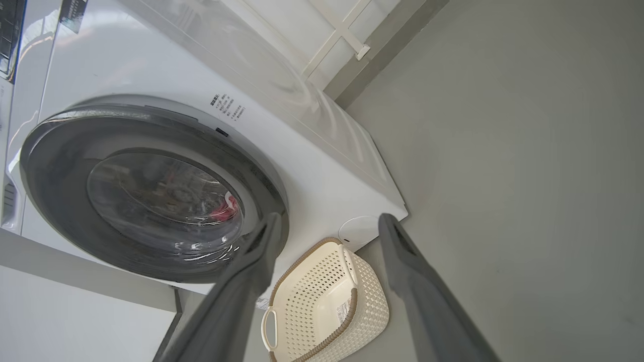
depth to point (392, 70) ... 41 in
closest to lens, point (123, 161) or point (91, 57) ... point (91, 57)
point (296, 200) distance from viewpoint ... 21 in
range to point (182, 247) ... 25 in
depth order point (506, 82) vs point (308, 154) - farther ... point (506, 82)
